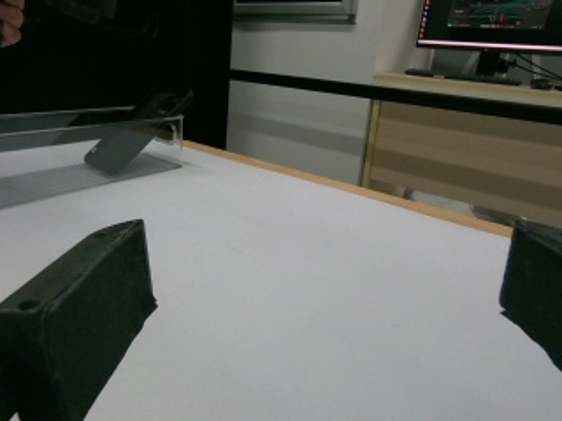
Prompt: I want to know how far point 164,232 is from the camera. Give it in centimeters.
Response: Estimated at 35.9cm.

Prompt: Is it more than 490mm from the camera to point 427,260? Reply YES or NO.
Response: NO

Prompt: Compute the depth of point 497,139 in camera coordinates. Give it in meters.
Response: It's 1.308m away.

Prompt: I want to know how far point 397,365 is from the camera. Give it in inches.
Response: It's roughly 8.6in from the lens.

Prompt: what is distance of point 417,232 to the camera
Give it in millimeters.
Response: About 399mm from the camera.

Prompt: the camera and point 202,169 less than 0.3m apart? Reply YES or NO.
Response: NO

